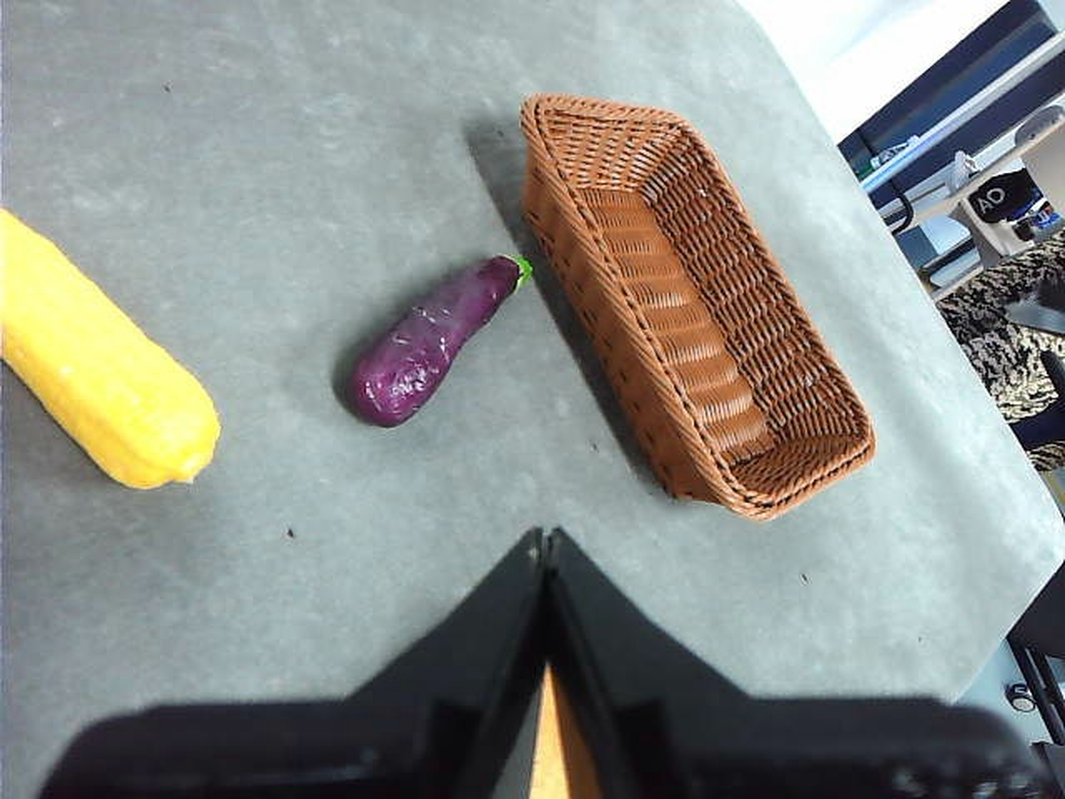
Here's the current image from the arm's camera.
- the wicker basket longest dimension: 28.9 centimeters.
